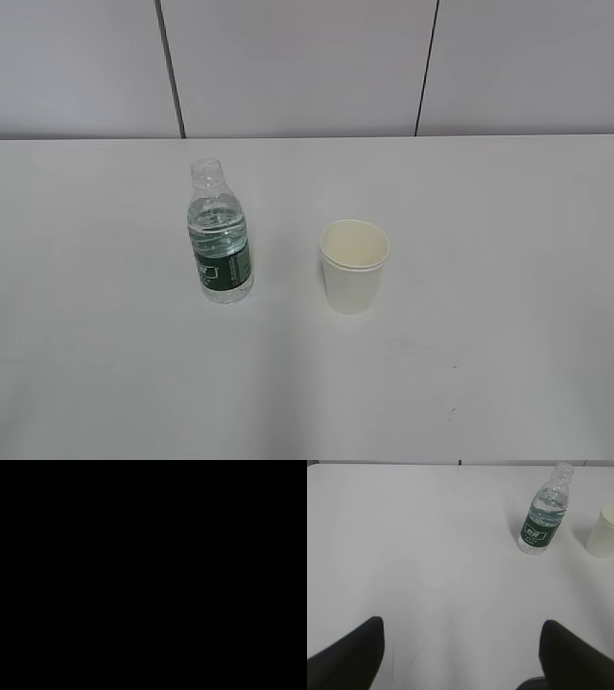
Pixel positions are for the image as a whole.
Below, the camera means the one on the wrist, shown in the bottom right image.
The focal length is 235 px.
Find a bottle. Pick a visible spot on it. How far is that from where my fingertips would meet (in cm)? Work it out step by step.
Where the fingertips would meet: at (466, 631), depth ~ 12.0 cm
Bottle: at (543, 517), depth ~ 36.3 cm
Ahead = object depth - fingertip depth = 36.3 - 12.0 = 24.3 cm
Right of the fingertips ~ 12.2 cm
Down from the fingertips ~ -11.1 cm
Total distance = sqrt(ahead**2 + right**2 + down**2) = sqrt(24.3**2 + 12.2**2 + (-11.1)**2) = 29.4 cm
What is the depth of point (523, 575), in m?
0.42
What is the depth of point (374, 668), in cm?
10.7
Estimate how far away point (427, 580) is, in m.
0.40
